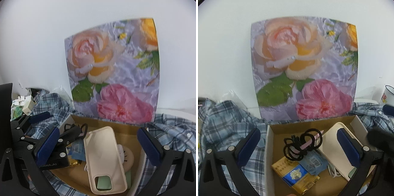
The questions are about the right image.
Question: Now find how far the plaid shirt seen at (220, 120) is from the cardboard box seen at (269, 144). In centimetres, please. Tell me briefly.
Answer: 16.5 cm

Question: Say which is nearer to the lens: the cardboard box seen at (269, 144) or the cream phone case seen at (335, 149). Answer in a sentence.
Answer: The cream phone case is closer.

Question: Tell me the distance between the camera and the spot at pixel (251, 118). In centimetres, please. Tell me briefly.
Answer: Looks like 26.3 cm.

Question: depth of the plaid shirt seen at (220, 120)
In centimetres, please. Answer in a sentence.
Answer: That's 19.4 cm.

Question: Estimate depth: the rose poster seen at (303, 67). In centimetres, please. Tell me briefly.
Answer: About 21.8 cm.

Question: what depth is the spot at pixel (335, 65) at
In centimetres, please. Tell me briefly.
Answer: Somewhere near 21.5 cm.

